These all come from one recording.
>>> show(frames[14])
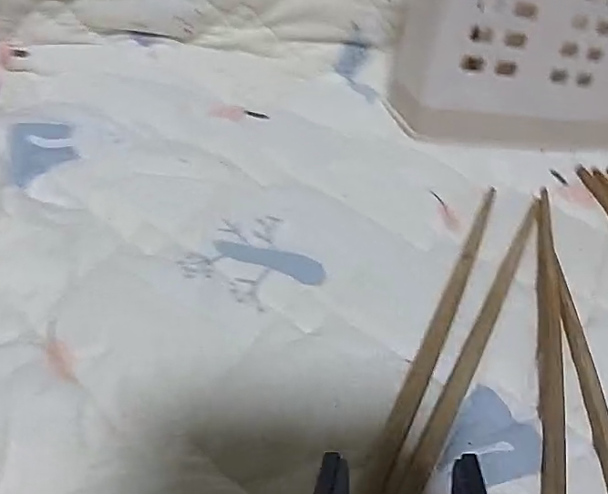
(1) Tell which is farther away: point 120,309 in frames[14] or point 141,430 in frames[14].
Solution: point 120,309 in frames[14]
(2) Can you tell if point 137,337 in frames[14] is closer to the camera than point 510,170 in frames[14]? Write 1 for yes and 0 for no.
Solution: 1
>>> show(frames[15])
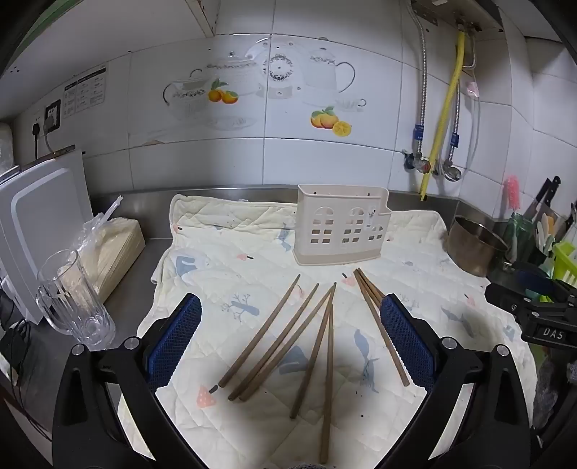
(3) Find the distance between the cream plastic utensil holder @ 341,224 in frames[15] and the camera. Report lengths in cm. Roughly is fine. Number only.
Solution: 40
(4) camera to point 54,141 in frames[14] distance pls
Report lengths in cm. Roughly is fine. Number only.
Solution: 28
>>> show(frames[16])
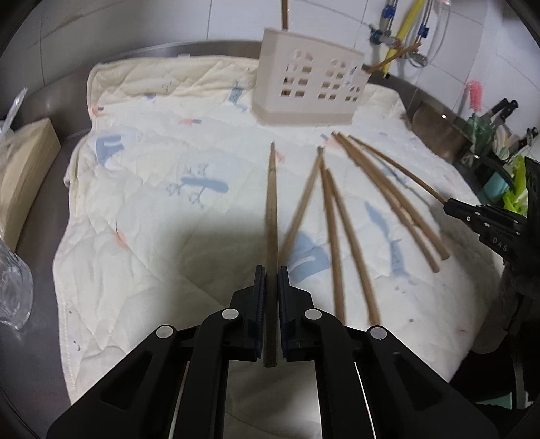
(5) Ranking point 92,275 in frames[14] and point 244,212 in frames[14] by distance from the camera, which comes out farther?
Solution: point 244,212 in frames[14]
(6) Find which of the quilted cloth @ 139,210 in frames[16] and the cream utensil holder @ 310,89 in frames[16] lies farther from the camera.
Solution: cream utensil holder
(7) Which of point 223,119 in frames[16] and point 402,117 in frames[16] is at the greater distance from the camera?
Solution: point 402,117 in frames[16]
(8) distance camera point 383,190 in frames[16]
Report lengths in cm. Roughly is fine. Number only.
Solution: 23
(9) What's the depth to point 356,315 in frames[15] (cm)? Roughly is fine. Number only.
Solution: 32
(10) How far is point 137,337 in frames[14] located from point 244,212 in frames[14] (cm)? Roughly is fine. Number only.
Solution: 8
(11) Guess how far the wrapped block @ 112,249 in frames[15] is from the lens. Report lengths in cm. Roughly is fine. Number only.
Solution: 33
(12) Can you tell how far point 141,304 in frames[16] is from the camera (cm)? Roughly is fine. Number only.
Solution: 12
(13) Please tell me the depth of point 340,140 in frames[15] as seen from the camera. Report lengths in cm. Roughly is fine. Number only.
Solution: 48
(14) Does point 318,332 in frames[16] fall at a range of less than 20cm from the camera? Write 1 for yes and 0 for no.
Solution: 1
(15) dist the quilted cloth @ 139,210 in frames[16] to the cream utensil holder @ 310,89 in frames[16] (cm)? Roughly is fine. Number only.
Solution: 27
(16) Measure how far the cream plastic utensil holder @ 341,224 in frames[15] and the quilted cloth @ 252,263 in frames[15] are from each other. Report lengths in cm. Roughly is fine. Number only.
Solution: 18
